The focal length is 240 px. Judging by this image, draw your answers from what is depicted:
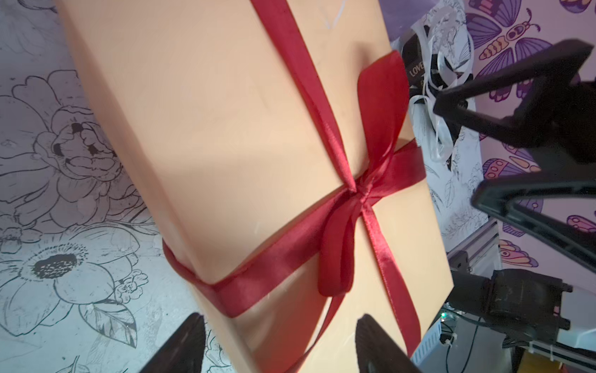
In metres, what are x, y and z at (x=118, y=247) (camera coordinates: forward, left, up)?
(0.176, 0.140, -0.045)

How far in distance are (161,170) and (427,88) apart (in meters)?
0.482

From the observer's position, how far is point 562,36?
0.522 metres

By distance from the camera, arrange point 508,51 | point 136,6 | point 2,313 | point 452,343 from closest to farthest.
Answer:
point 136,6 < point 2,313 < point 452,343 < point 508,51

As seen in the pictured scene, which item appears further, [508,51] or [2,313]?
[508,51]

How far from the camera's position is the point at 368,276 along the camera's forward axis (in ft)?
0.460

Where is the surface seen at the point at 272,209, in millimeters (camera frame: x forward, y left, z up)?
(106, 12, -10)

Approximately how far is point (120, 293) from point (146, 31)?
0.181 m

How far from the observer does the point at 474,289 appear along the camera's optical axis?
41.3 cm

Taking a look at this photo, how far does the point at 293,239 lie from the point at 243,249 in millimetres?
24

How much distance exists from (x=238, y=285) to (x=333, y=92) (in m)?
0.101

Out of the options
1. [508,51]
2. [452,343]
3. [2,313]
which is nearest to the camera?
[2,313]

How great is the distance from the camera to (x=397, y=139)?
148 millimetres

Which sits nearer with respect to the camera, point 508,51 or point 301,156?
point 301,156

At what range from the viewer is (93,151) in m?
0.170

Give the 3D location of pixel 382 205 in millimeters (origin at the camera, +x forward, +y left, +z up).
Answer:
(148, -50, -11)

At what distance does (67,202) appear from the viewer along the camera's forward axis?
15.9 centimetres

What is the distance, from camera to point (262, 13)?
0.107 meters

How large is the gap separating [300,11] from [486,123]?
0.531ft

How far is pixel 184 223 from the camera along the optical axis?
8.7 cm

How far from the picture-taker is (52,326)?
15.1 centimetres

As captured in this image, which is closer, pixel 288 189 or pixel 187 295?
pixel 288 189

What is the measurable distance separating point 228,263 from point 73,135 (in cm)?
16.4
